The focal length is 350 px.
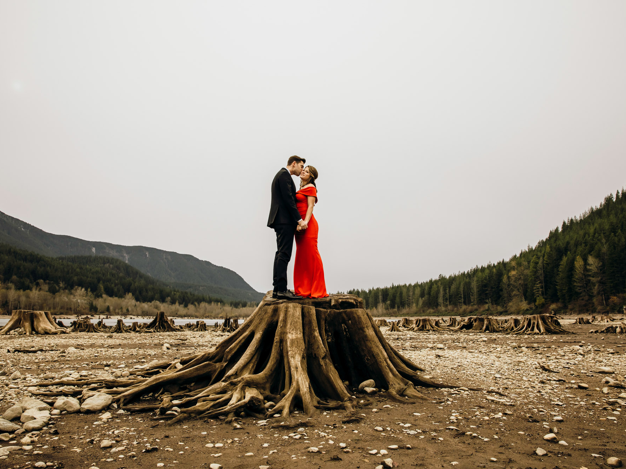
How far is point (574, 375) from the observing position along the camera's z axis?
318 inches

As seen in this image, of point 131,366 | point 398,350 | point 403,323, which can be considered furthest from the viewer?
point 403,323

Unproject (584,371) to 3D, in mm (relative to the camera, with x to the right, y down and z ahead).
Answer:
(6494, 3280, 8664)

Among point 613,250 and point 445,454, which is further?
point 613,250

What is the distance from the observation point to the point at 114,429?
171 inches

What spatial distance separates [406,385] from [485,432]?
2071mm

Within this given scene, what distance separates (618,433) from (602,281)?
315ft

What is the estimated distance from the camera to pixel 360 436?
4.06 metres

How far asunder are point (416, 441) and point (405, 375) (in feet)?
9.69

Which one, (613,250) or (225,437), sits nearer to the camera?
(225,437)

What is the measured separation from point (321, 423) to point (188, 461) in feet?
5.81

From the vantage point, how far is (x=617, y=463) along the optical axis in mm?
3263

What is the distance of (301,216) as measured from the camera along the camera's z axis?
23.0 feet

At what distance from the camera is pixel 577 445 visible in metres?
3.80

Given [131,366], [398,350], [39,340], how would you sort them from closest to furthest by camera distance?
[131,366] < [398,350] < [39,340]

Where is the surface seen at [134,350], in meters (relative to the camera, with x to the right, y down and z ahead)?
(-7.56, 4.89, 14.70)

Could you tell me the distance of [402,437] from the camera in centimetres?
401

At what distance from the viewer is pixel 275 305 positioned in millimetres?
6474

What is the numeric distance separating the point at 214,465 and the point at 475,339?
20.4m

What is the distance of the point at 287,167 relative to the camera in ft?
23.3

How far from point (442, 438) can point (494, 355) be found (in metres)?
9.52

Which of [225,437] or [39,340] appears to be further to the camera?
[39,340]

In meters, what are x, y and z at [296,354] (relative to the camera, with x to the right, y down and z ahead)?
(-0.28, 1.96, 5.78)
